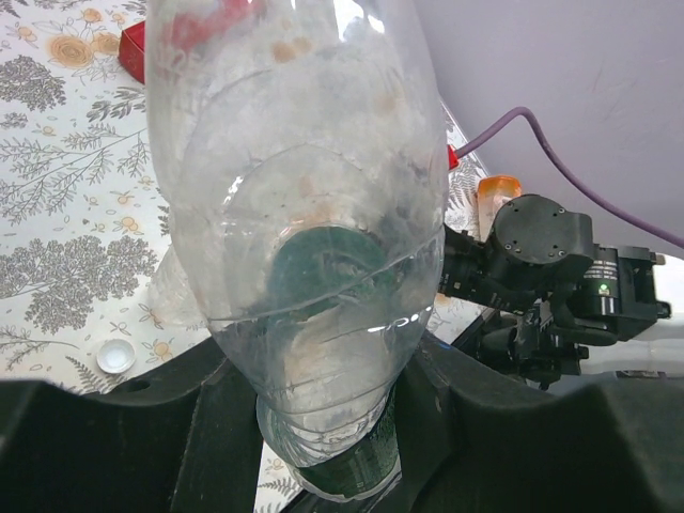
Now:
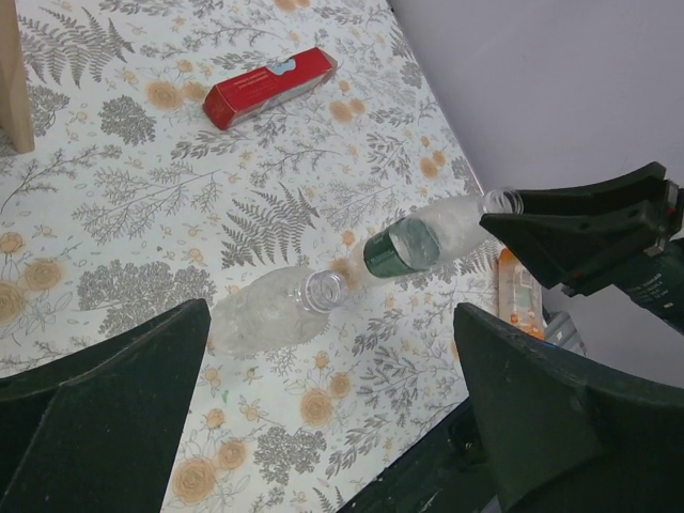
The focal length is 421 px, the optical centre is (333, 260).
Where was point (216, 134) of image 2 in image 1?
[138, 89]
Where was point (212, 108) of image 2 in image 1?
[127, 59]
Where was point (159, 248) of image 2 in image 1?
[86, 221]
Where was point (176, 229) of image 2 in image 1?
[103, 198]
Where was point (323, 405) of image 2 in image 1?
hidden
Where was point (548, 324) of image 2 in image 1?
hidden
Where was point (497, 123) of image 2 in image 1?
[462, 43]
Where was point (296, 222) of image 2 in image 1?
hidden
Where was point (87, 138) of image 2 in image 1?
out of view
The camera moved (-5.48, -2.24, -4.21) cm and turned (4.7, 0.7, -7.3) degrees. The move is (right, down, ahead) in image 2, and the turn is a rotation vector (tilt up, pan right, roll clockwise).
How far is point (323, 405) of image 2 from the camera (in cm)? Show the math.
Same point in image 1: hidden, so can't triangulate
Depth by eye ≈ 48.6 cm
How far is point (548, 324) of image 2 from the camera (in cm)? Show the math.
Same point in image 1: hidden, so can't triangulate
Depth by eye ≈ 76.6 cm
